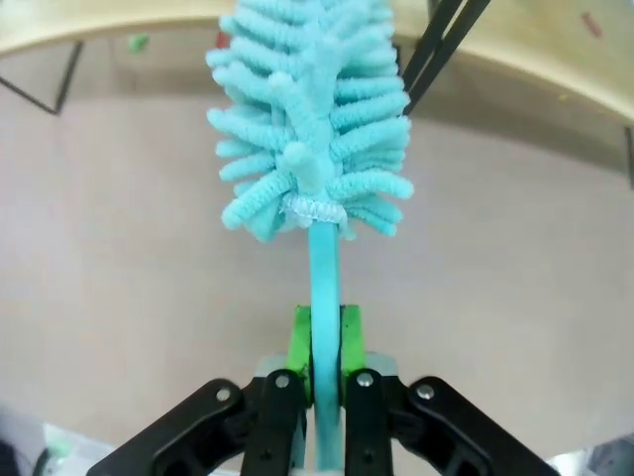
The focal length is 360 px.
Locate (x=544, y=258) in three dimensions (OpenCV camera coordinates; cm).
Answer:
(26.8, 1.6, 36.0)

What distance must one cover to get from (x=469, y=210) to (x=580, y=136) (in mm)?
215

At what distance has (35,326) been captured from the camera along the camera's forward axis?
33.7cm

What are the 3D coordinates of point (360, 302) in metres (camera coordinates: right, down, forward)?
(0.044, 0.058, 0.352)

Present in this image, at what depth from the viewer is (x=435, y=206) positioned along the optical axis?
14.07 inches

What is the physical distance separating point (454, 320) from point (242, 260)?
0.754 ft

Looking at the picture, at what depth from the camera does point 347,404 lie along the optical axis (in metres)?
0.091

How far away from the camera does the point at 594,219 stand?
1.195ft

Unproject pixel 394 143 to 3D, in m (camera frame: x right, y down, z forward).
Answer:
(0.025, -0.032, 0.109)

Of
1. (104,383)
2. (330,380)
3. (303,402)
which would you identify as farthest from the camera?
(104,383)

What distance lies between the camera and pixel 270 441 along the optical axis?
0.077m

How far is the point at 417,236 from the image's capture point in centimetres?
35.6

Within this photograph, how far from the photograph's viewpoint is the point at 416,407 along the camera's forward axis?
87 mm

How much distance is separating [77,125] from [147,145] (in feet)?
0.359

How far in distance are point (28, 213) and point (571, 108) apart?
2.349 feet

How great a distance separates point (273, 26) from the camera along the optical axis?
3.91 inches

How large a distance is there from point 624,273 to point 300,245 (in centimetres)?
44.9

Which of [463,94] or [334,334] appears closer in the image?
[334,334]

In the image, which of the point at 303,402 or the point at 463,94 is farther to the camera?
the point at 463,94

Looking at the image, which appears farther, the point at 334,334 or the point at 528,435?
the point at 528,435

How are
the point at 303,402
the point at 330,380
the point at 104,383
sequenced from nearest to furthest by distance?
the point at 303,402, the point at 330,380, the point at 104,383

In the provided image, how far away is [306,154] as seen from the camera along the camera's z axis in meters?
0.097

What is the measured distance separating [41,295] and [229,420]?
397 millimetres
